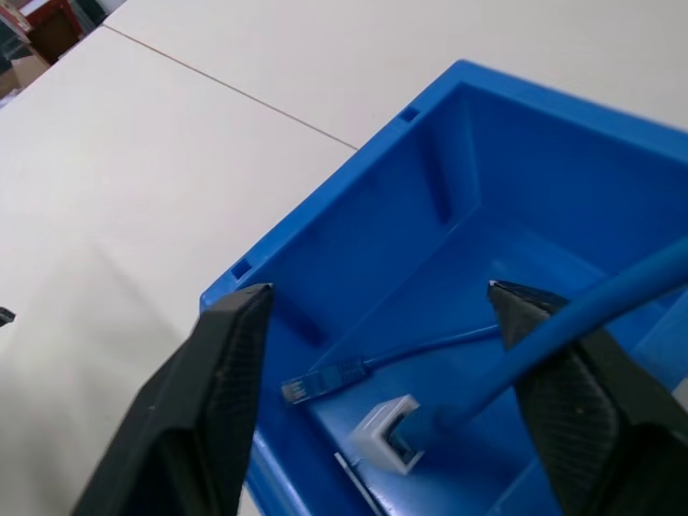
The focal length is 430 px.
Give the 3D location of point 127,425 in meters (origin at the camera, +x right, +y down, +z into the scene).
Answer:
(-0.031, 0.024, 0.061)

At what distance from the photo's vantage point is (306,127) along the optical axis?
1.102ft

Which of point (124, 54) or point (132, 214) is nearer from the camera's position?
point (132, 214)

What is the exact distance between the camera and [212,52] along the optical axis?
1.498 ft

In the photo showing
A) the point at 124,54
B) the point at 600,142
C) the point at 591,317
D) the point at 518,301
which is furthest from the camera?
the point at 124,54

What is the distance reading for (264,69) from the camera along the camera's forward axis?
0.40 metres

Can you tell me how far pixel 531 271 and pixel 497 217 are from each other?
1.31 inches

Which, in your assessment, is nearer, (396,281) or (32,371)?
(396,281)

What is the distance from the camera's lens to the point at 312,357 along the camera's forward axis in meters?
0.20

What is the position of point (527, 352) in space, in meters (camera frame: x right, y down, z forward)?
(0.034, 0.017, 0.076)

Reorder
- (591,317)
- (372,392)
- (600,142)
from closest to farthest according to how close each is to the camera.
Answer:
(591,317), (600,142), (372,392)

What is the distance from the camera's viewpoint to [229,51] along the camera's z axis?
0.45 meters

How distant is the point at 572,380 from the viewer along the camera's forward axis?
0.07 m

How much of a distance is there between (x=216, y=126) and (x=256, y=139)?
55 mm

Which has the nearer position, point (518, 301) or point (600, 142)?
point (518, 301)

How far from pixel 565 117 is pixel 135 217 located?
328 mm

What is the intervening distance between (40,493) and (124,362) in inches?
3.34

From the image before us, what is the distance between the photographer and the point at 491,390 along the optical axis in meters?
0.10

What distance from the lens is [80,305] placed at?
1.064ft

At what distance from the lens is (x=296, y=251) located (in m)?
0.16

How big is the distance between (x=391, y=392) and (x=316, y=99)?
25.4 cm

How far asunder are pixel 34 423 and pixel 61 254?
5.82 inches

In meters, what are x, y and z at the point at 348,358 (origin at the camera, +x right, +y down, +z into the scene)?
(0.005, 0.048, 0.204)
